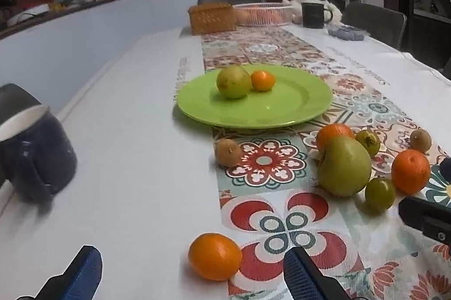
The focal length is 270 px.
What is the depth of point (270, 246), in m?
0.19
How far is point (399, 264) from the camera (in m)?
0.15
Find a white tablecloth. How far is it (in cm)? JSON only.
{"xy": [124, 186], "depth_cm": 27.4}
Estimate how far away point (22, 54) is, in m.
0.95
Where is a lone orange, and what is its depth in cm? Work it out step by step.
Location: (215, 256)
Edges: (188, 250), (241, 264)
Size in pixels = √((241 − 188)² + (264 − 250)²) = 55 px
Real size ≈ 3.5 cm
Distance from the camera = focal length × real size / size in pixels = 270 × 3.5 / 55 = 17.2 cm
